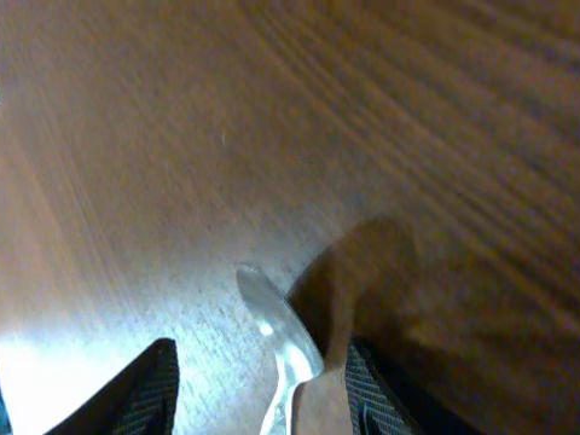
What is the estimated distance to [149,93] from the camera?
0.511ft

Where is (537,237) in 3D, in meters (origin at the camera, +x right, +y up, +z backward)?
(0.044, -0.004, -0.073)

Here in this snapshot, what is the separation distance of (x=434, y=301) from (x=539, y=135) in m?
0.038

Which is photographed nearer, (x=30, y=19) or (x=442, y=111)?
(x=442, y=111)

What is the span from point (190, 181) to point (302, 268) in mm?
58

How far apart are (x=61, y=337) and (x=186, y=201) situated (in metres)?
0.202

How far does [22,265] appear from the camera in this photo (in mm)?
326

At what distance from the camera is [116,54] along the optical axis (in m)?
0.170

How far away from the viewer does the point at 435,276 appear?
0.281ft

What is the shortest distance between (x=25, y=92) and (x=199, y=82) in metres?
0.211

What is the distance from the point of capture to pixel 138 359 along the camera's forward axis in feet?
0.256

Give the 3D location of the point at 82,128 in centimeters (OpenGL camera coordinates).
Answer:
(-11.2, 4.8, -20.4)

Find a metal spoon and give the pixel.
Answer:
[271, 319]

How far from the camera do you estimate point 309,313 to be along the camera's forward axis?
111mm

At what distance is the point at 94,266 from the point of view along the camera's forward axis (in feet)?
0.704

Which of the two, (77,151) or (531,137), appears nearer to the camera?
(531,137)

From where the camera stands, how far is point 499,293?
78 millimetres

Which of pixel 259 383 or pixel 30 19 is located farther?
pixel 30 19
